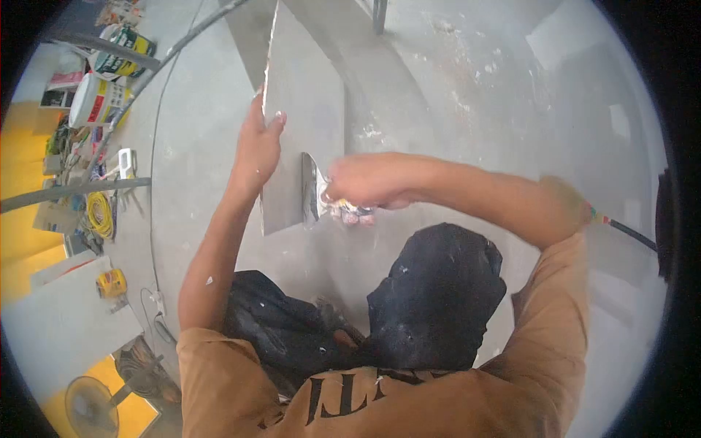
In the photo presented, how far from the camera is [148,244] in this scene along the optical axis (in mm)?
830

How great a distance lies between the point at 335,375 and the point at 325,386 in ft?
0.088

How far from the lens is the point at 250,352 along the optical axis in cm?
33.0

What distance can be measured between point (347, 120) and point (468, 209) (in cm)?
54.8

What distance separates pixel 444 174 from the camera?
0.187 meters

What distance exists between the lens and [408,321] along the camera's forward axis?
234 mm

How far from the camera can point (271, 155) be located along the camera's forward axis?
265mm

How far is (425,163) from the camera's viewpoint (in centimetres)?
18.8

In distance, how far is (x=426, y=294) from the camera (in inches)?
8.87

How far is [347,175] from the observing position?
0.225 metres

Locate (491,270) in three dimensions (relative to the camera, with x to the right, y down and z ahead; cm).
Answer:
(20.6, 5.6, 23.0)

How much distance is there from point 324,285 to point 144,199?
3.036 ft

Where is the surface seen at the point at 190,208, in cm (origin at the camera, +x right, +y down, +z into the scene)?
(-56.4, -7.3, 77.7)

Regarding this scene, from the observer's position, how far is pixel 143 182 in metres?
0.772

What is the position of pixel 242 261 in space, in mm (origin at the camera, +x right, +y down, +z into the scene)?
(-338, 134, 813)
